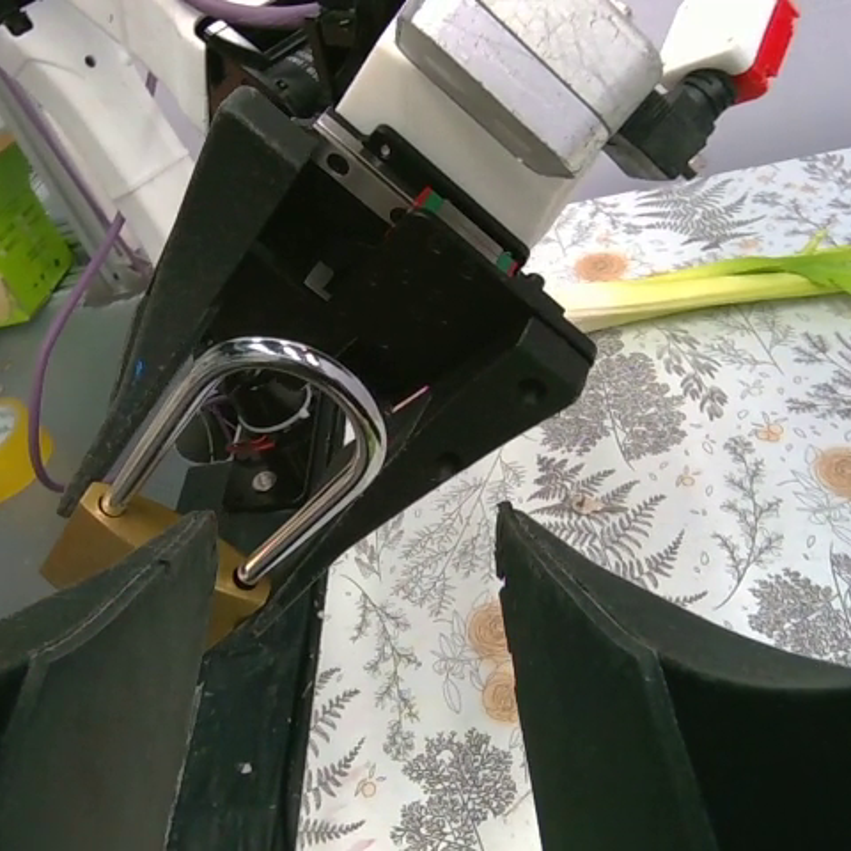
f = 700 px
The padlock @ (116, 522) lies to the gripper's left.
